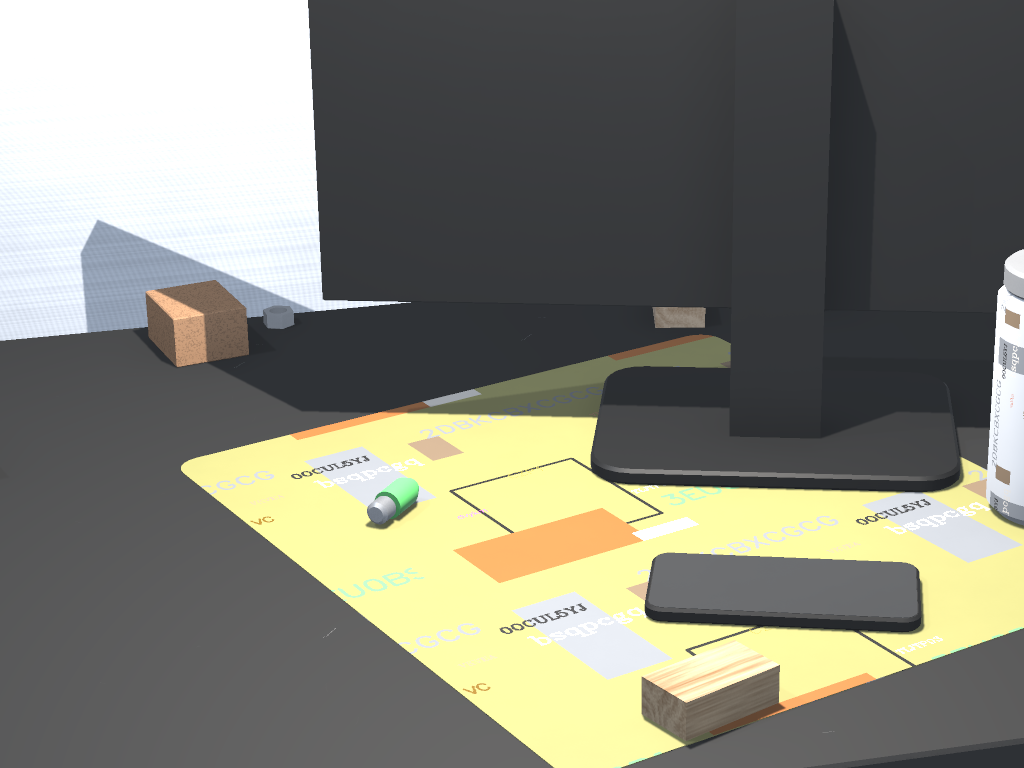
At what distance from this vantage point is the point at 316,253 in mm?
1812

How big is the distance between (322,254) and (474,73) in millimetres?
150

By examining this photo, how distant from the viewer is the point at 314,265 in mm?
1815

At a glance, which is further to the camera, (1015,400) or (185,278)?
(185,278)

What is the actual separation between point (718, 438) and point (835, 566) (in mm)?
181

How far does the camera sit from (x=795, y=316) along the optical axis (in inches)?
58.00

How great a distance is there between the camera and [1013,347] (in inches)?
53.89

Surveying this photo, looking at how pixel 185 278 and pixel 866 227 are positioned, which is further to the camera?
pixel 185 278

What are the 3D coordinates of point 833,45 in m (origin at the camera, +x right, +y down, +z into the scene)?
(0.187, -0.197, 1.437)

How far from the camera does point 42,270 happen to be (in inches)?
69.71

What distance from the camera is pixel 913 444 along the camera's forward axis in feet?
4.889

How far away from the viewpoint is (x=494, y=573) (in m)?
1.361

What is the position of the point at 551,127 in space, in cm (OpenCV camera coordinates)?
(2.4, -15.3, 147.3)

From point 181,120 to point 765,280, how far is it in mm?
496

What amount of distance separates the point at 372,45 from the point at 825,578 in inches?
16.46

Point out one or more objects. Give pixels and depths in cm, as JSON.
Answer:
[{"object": "nut", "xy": [278, 317], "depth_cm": 172.0}, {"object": "box", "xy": [197, 323], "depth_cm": 165.3}]

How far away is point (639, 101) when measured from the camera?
1461 mm

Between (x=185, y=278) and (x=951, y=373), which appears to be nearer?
(x=951, y=373)
